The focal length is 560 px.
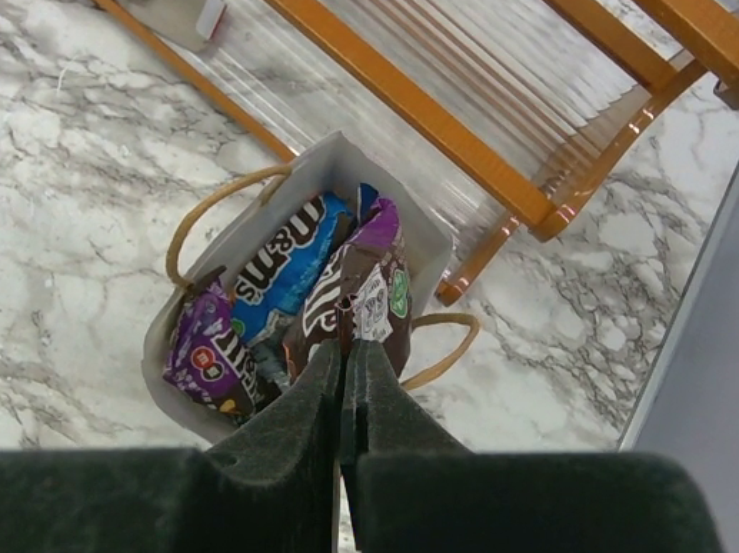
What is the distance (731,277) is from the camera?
0.518 meters

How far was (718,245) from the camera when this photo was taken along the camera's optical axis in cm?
52.8

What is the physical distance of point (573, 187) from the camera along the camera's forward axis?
33.1 centimetres

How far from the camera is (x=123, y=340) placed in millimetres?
450

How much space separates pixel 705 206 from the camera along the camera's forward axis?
0.524 m

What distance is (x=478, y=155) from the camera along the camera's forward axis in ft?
1.098

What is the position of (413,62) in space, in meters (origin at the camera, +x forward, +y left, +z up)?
(0.506, -0.040, 0.193)

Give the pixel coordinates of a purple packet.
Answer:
[205,356]

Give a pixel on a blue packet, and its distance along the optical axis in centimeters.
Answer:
(290, 259), 32.6 centimeters

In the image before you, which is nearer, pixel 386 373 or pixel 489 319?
pixel 386 373

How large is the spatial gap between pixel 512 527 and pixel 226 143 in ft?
1.578

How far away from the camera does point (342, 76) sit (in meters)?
0.495

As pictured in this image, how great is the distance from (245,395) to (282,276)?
0.069 meters

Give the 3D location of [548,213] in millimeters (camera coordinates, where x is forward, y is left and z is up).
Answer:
(335, -107, 38)

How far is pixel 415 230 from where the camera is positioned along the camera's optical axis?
1.009 ft

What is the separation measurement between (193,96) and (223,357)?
0.286 meters

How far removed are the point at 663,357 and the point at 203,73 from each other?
1.569 ft

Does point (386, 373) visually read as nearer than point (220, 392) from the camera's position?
Yes

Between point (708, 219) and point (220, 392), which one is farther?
point (708, 219)
